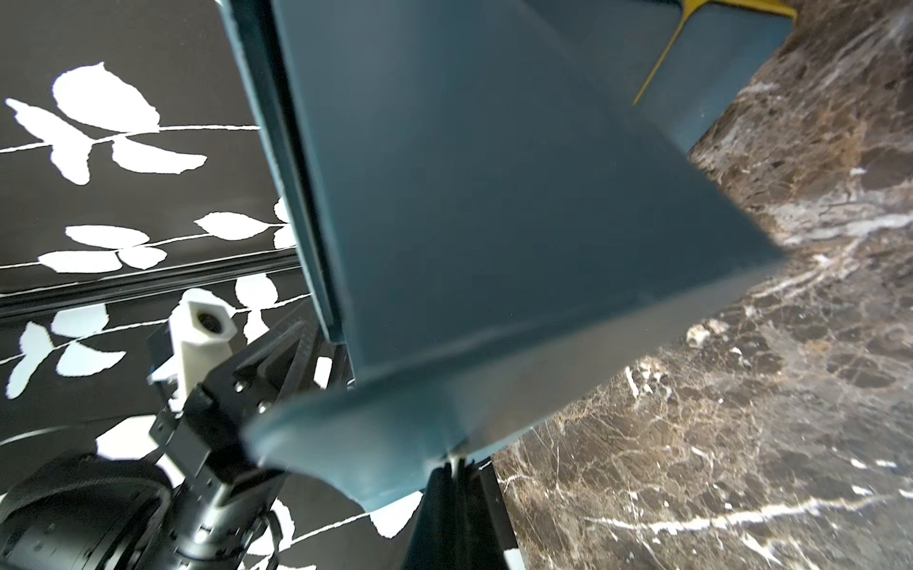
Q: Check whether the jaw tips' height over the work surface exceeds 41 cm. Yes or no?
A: No.
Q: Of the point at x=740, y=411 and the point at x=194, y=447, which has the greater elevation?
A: The point at x=194, y=447.
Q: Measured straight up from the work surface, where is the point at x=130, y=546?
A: 35.1 cm.
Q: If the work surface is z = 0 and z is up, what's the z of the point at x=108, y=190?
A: 45.9 cm.
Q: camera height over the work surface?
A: 21.9 cm.
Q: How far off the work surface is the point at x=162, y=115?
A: 35.5 cm.
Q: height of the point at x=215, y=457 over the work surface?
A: 28.9 cm.
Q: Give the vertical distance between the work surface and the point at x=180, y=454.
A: 30.6 cm.
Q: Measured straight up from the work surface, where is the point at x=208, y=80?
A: 29.4 cm.
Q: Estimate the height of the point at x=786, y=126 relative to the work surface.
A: 0.0 cm.
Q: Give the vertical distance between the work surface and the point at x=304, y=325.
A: 23.6 cm.
